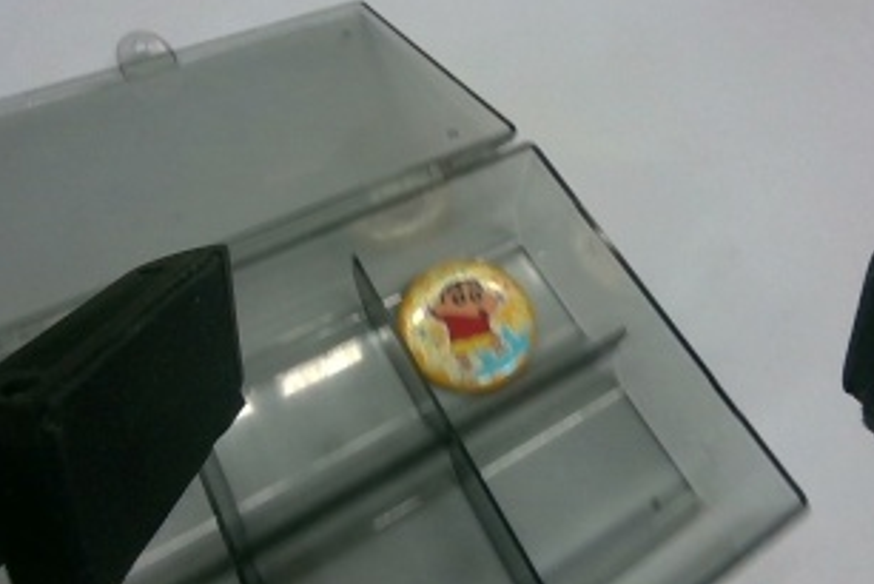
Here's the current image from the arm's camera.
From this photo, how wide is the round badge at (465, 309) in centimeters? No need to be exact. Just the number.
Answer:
4
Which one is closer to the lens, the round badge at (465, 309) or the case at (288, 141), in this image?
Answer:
round badge
